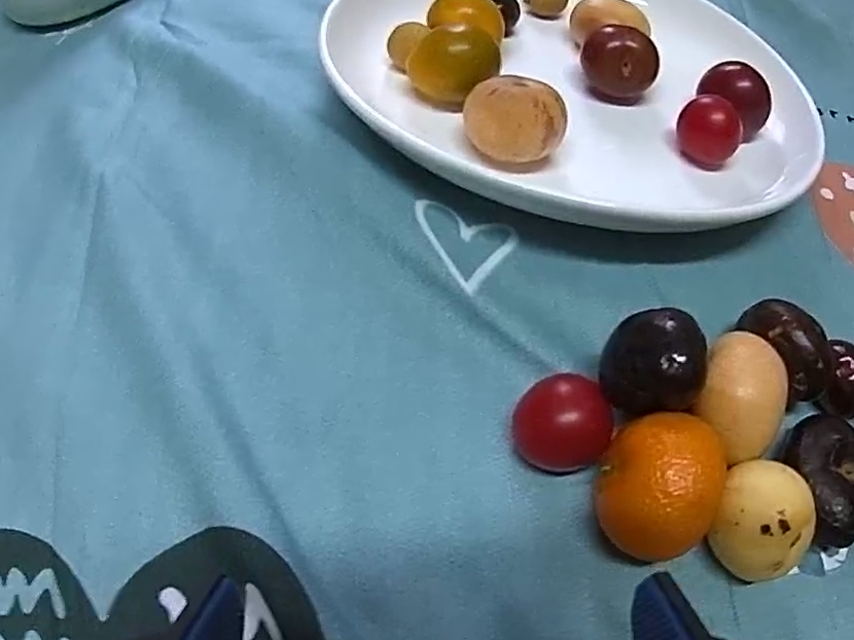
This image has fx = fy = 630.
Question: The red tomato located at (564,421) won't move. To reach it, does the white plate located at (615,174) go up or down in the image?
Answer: down

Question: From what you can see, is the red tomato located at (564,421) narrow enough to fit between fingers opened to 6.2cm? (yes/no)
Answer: yes

